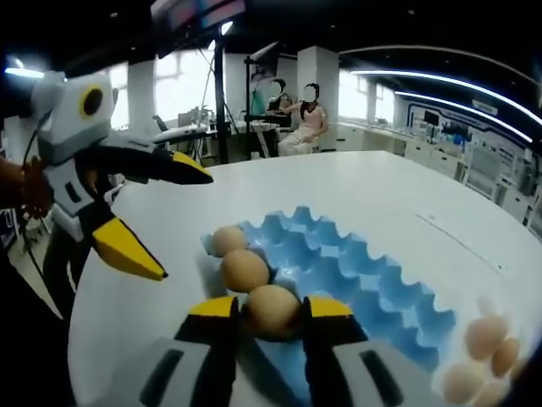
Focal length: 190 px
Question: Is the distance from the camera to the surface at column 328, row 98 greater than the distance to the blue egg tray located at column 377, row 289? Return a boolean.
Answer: True

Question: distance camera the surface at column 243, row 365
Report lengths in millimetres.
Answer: 102

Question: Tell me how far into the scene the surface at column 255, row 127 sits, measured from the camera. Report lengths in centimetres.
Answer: 187.7

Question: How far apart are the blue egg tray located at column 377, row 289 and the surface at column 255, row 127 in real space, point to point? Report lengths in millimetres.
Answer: 1971

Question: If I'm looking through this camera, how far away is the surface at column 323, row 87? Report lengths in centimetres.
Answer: 348.7

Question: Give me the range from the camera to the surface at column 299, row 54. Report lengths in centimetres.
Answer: 336.0

